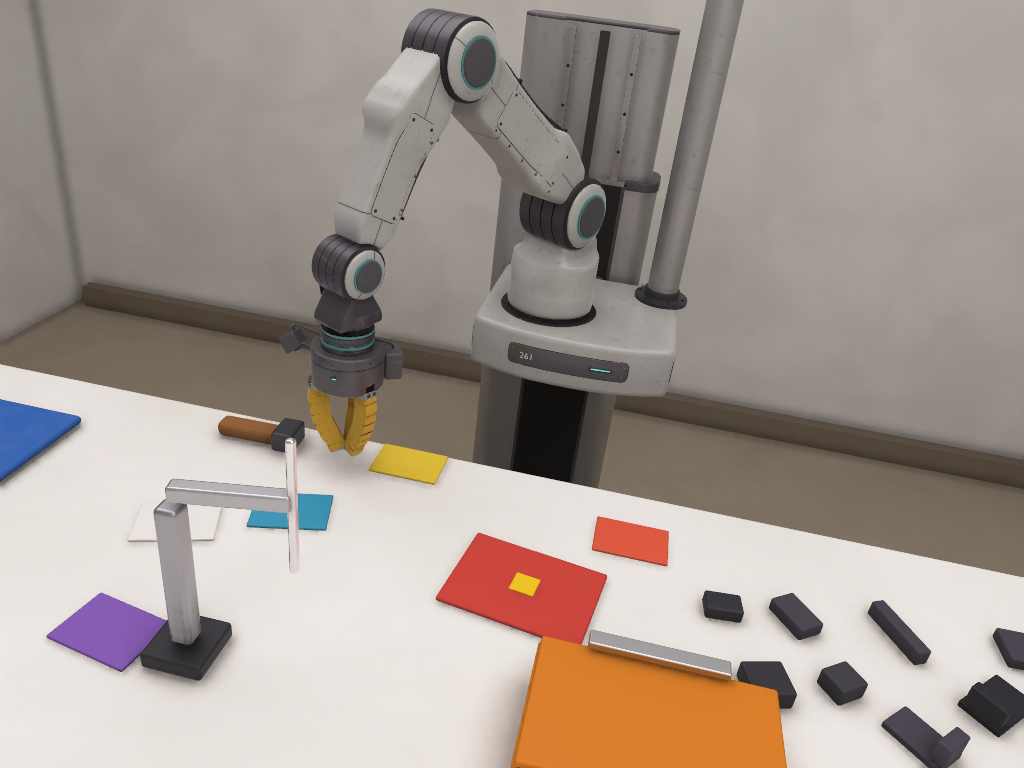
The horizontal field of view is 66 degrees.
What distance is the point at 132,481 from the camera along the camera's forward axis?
94.7 centimetres

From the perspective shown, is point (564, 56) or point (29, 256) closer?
point (564, 56)

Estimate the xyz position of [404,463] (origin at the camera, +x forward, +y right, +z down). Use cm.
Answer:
(103.4, -14.2, 10.5)

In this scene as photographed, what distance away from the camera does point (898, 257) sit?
7.630 feet

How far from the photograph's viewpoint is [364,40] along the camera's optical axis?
7.696 ft

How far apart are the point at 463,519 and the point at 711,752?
1.339ft

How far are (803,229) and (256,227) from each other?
178.9cm

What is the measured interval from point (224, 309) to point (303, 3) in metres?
1.093

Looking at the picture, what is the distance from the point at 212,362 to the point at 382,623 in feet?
6.878

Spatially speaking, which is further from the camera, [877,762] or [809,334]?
[809,334]

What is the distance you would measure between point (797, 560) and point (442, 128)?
0.662 m

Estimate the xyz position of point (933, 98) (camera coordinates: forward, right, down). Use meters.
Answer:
(2.120, 1.139, -0.772)

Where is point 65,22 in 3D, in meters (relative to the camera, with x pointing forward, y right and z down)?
(2.503, -1.425, -1.154)

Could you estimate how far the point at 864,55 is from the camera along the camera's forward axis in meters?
2.106

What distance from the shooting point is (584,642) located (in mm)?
802

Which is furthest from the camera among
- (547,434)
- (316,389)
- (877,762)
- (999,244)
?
(999,244)

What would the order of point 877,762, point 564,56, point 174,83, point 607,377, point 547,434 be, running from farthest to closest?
point 174,83
point 547,434
point 564,56
point 607,377
point 877,762

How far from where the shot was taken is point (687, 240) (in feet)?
4.160

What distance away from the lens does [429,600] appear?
82.9cm

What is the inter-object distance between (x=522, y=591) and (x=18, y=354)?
239.8cm

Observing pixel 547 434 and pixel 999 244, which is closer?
pixel 547 434

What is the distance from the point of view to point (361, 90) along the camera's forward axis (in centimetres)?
241.5

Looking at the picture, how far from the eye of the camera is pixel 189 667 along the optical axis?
27.68 inches
